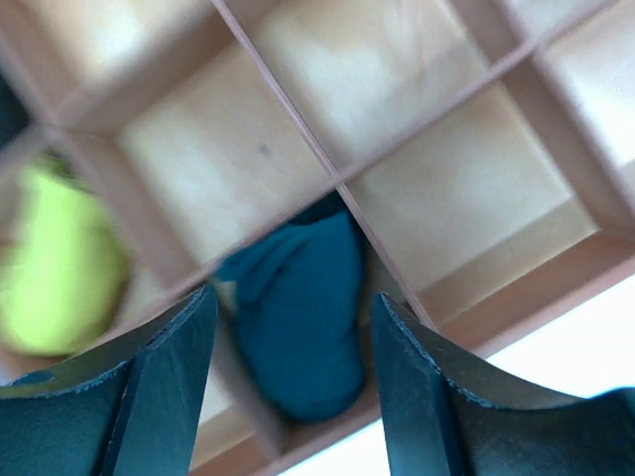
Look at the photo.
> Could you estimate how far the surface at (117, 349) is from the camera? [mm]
91 millimetres
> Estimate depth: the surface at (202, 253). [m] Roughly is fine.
0.22 metres
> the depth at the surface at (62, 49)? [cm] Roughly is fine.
22 centimetres
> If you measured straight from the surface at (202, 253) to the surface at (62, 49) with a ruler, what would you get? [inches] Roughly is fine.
5 inches
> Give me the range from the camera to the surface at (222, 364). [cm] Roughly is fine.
19 centimetres
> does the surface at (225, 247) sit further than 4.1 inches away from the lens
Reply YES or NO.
YES
